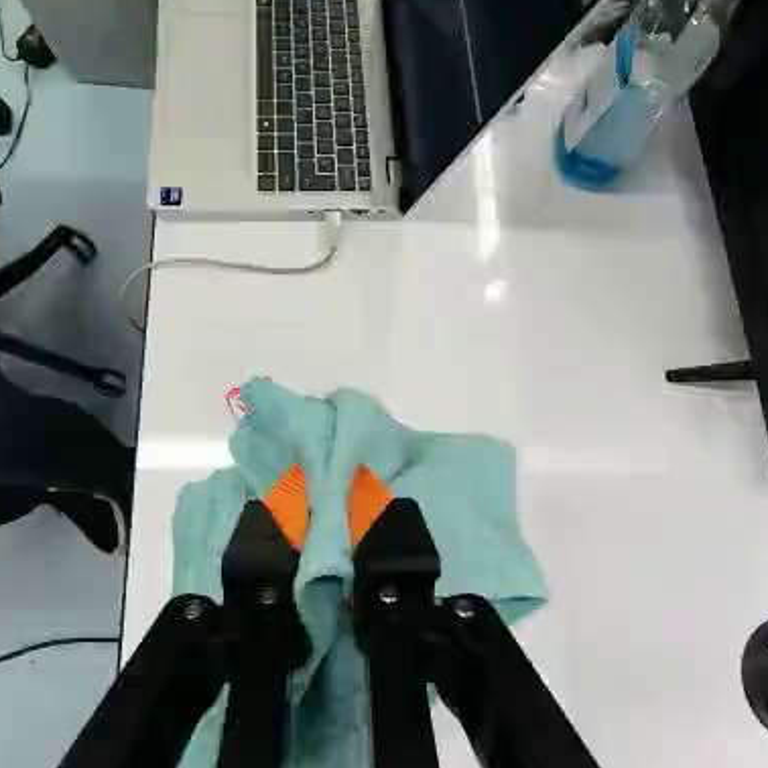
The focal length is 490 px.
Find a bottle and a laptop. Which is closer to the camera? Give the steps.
Bottle: at (663, 47), depth: about 35.1 cm
Laptop: at (326, 82), depth: about 46.2 cm
Compare the depths: 35.1 < 46.2
Closer: bottle
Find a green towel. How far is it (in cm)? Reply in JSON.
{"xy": [460, 478], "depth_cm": 18.5}
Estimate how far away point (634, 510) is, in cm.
38.8
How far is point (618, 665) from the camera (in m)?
0.356
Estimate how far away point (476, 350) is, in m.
0.416
